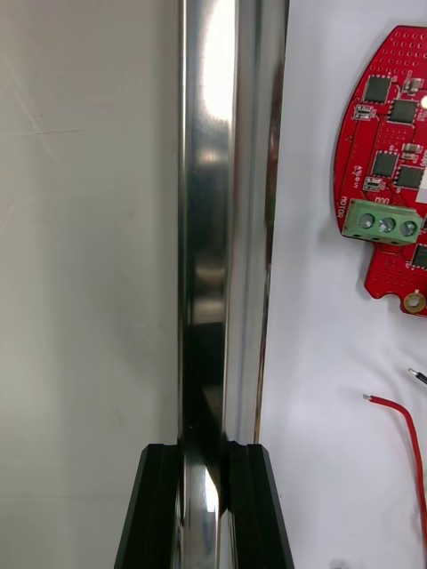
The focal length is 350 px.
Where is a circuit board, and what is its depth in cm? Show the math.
Pixel: (391, 179)
Edge pixels: (379, 46), (379, 298)
Apparent span = 298 - 46 = 252 px
Actual span ≈ 6.8 cm
Distance = focal length · actual span / apparent span = 350 · 6.8 / 252 = 9.4 cm
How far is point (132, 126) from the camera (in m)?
0.098
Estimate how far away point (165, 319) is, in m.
0.114
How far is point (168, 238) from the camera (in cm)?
10.7
